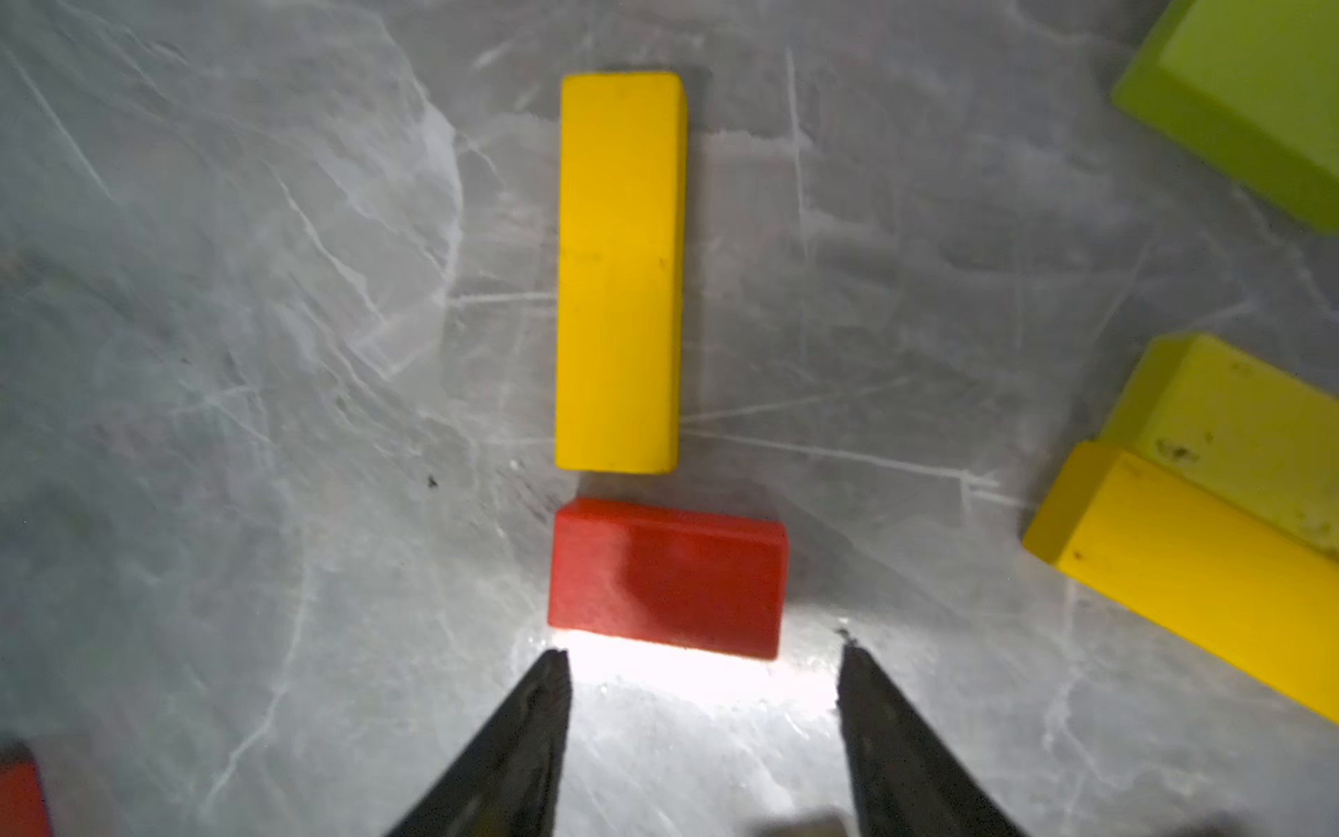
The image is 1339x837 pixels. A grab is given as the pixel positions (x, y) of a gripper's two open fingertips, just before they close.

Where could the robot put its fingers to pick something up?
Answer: [[595, 664], [751, 456]]

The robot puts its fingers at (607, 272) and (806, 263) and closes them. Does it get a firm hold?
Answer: No

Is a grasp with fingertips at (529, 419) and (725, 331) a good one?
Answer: Yes

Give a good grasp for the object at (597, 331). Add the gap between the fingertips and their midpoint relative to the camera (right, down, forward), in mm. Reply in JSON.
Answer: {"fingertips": [[532, 285], [724, 286]], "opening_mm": 52, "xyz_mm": [-15, -31, 126]}

